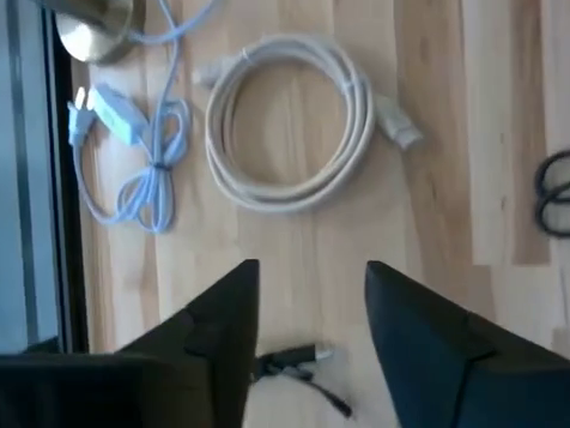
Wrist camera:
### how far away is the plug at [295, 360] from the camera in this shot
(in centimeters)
30.4 centimeters.

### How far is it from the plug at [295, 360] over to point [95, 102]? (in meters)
0.279 meters.

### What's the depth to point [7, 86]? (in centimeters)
173.4 centimeters.

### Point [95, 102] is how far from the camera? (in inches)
13.4 inches.

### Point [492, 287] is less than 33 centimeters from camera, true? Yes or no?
Yes.

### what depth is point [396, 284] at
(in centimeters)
8.9 centimeters.

